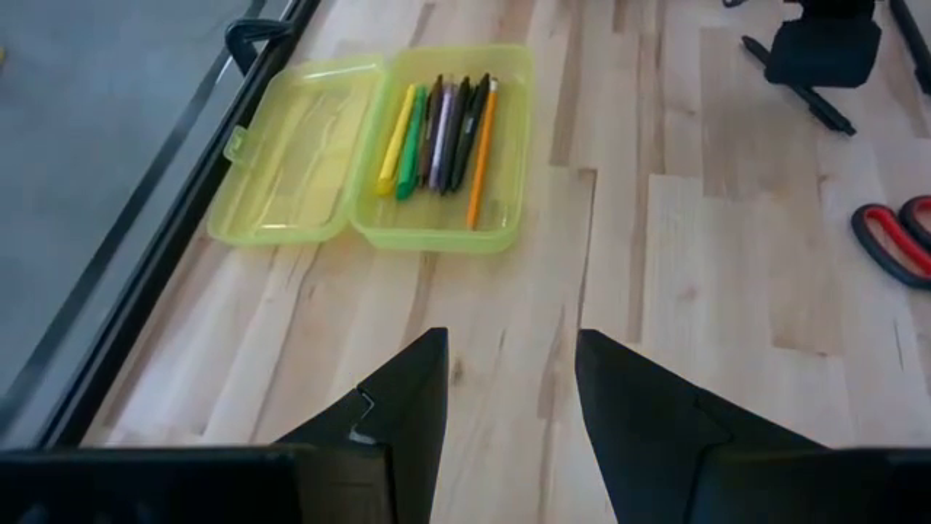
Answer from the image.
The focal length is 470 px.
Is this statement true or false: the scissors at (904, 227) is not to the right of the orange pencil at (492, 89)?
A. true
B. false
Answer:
B
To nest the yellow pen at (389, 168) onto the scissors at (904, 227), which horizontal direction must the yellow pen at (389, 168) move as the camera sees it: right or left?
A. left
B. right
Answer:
B
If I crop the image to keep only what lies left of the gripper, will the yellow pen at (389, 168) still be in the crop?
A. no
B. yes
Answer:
B
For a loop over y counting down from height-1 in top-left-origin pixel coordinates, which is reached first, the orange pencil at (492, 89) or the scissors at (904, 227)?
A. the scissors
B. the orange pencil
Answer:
A
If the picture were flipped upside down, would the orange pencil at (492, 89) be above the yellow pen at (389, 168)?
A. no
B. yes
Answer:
A
